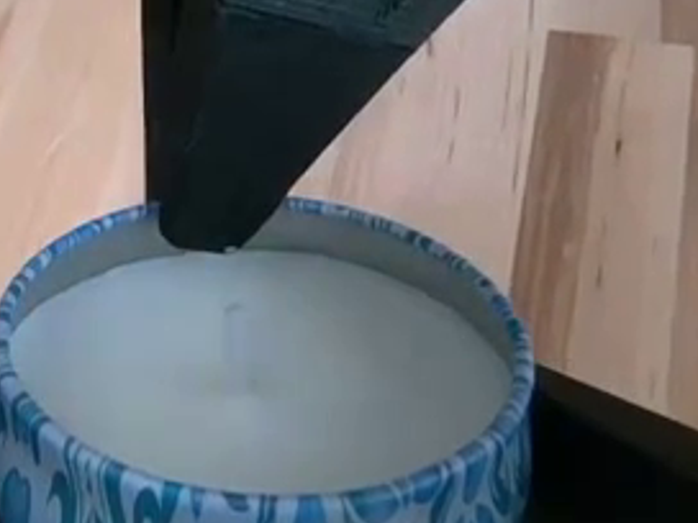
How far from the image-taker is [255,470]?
0.090 metres

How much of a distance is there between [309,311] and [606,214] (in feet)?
0.593

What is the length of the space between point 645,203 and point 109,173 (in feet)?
0.554

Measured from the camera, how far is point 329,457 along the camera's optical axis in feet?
0.304

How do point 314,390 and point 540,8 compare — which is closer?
point 314,390

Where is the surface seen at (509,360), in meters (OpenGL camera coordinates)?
(0.018, -0.011, -0.102)

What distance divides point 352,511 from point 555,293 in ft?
0.639

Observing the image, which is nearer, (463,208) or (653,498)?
(653,498)

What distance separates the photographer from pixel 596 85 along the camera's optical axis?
0.287m

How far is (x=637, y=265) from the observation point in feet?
0.866

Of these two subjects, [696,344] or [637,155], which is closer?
[696,344]

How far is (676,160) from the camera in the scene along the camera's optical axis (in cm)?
27.7

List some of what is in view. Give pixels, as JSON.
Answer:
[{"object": "blue-and-white patterned candle tin", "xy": [257, 490]}]

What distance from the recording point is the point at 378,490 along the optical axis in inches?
3.02

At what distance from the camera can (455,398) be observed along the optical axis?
0.328ft

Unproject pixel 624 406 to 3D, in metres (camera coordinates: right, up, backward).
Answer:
(0.029, -0.016, -0.097)

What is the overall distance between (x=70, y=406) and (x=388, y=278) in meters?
0.046

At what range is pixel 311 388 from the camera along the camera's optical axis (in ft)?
0.332
